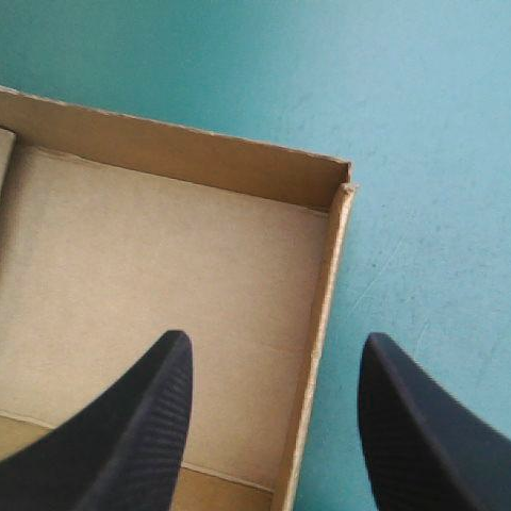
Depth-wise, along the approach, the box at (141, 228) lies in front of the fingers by twenty-four centimetres.
